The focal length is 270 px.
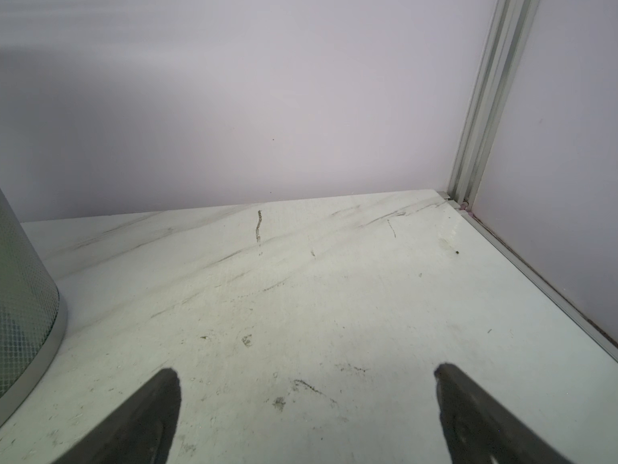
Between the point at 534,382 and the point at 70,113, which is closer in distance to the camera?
the point at 534,382

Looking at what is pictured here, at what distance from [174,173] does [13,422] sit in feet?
0.954

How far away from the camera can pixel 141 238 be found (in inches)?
13.56

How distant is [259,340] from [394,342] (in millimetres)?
112

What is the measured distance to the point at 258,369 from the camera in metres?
0.209

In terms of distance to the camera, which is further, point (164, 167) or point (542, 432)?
point (164, 167)

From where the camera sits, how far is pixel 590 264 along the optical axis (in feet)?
0.947

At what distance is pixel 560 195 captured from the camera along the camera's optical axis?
1.020ft

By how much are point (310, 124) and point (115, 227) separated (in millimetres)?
300

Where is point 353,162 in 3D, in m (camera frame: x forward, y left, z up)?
(0.418, -0.069, 0.101)

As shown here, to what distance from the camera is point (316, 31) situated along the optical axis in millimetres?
322

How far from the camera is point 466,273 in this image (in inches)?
11.29

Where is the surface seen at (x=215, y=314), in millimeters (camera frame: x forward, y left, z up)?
(250, 86, -71)

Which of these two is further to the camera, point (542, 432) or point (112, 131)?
point (112, 131)

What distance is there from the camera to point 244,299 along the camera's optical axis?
0.862 ft

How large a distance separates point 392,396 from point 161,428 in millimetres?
159

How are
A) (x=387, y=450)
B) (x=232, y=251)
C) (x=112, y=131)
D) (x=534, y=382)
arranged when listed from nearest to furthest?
1. (x=387, y=450)
2. (x=534, y=382)
3. (x=232, y=251)
4. (x=112, y=131)

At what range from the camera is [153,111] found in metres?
0.346

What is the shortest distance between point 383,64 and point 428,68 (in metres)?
0.063

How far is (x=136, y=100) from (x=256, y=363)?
0.333 meters

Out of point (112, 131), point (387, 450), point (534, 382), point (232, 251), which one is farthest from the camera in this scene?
point (112, 131)

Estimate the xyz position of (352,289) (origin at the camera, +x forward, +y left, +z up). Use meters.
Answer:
(0.271, -0.043, -0.053)

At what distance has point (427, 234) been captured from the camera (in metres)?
0.341
